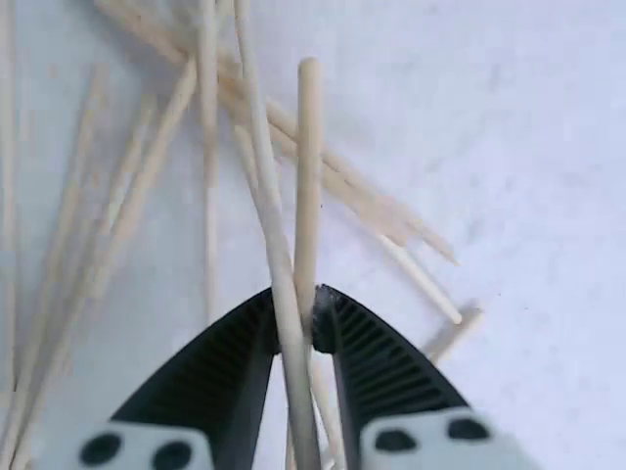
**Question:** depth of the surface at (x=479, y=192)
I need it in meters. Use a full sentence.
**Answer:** Along the camera's viewing axis, the surface at (x=479, y=192) is 0.182 metres out.

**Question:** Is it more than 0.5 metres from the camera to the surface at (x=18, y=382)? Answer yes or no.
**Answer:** no

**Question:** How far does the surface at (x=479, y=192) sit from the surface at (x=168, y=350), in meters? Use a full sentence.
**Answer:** From the surface at (x=168, y=350) to the surface at (x=479, y=192) it is 0.149 metres.

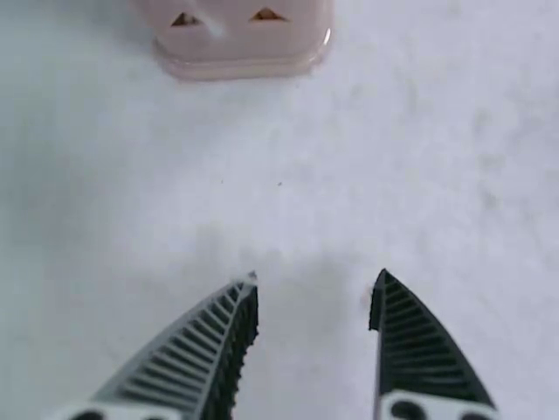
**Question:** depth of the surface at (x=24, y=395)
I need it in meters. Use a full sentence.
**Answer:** Along the camera's viewing axis, the surface at (x=24, y=395) is 0.183 metres out.

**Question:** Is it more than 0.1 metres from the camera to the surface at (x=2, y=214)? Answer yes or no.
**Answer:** yes

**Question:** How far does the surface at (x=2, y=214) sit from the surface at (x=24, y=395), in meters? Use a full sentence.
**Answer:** From the surface at (x=24, y=395) to the surface at (x=2, y=214) it is 0.088 metres.

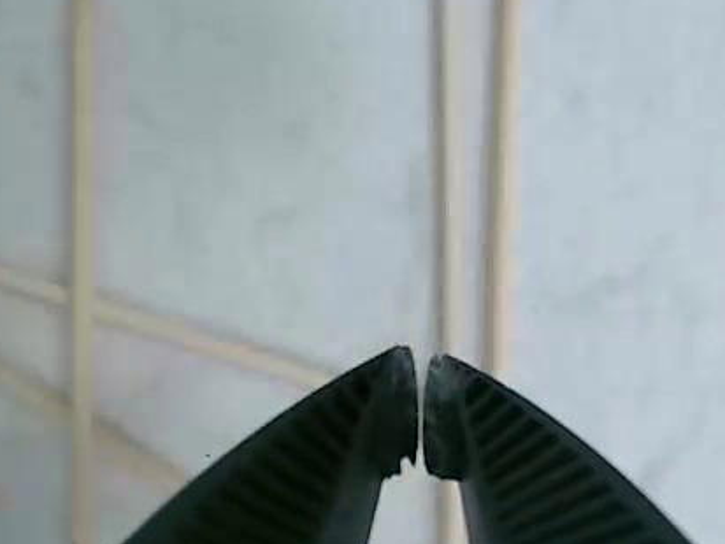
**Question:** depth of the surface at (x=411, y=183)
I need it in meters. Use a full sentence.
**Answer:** Along the camera's viewing axis, the surface at (x=411, y=183) is 0.201 metres out.

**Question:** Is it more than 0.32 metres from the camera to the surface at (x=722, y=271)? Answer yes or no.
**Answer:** no

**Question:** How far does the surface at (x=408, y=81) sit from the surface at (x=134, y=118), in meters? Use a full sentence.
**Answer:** From the surface at (x=134, y=118) to the surface at (x=408, y=81) it is 0.068 metres.

